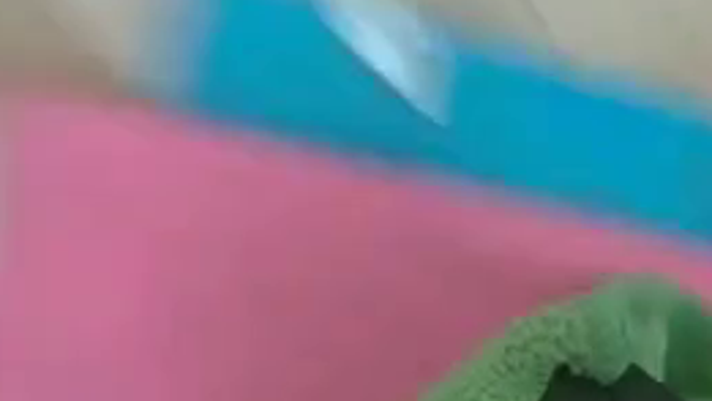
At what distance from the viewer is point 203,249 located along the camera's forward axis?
8.63 inches

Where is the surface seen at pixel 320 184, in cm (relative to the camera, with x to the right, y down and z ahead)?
(-0.7, -0.4, 21.0)

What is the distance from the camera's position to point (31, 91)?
8.98 inches

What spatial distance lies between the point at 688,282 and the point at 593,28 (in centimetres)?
6.5

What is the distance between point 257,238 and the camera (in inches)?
8.50

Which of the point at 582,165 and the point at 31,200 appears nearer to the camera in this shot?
the point at 582,165

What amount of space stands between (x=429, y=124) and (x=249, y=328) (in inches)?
2.61

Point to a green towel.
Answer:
[503,399]

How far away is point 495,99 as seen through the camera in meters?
0.209

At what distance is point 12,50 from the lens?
0.227m

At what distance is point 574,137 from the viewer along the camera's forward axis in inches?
8.22

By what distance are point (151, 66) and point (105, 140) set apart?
0.021 meters

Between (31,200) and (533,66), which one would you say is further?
(31,200)

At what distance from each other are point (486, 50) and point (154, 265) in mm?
95

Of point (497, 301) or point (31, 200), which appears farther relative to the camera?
point (31, 200)

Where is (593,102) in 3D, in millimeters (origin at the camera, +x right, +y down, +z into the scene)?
(57, -24, 208)

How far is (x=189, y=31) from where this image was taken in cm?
22.0

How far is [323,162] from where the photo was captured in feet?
0.695
